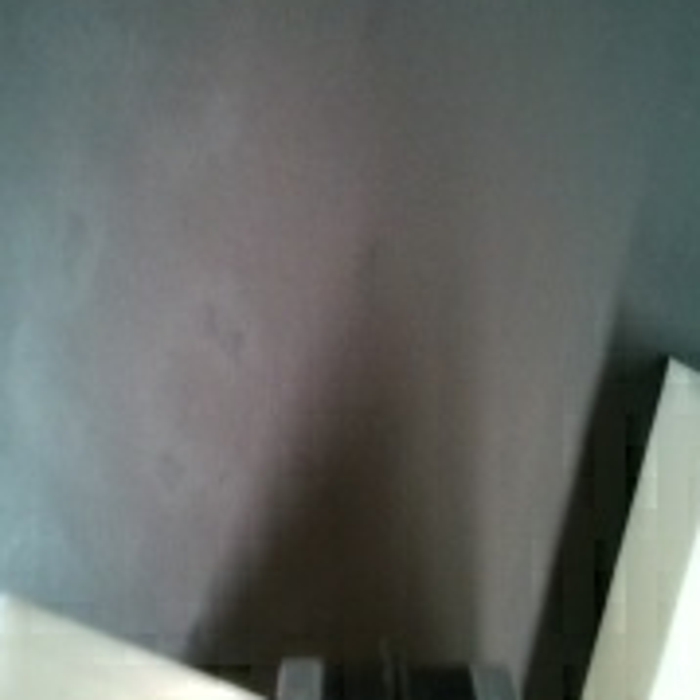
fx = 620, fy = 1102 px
Distance of the spot at pixel (263, 443) relative to the spot at pixel (447, 584)?
1: 2.4 inches
2: 1.5 inches
1: 2.4 inches
Distance of the spot at pixel (267, 651) relative to the spot at pixel (177, 64)?
1: 5.9 inches
2: 4.0 inches
2: 4.0 inches
Distance of the spot at pixel (205, 131) relative to the spot at pixel (134, 447)?
1: 1.1 inches
2: 2.3 inches
2: 2.3 inches
Looking at this photo, what's the depth of the spot at pixel (447, 584)?
1: 15.2 inches
2: 1.8 inches
3: 3.6 inches
4: 7.4 inches
4: 7.4 inches
Along the viewing direction, how far away is the spot at pixel (134, 447)?
1: 4.5 inches
2: 18.3 inches
3: 11.5 inches
4: 7.2 inches
4: 7.2 inches
the depth at the spot at pixel (271, 439)?
1: 7.2 inches
2: 3.9 inches
1: 7.2 inches
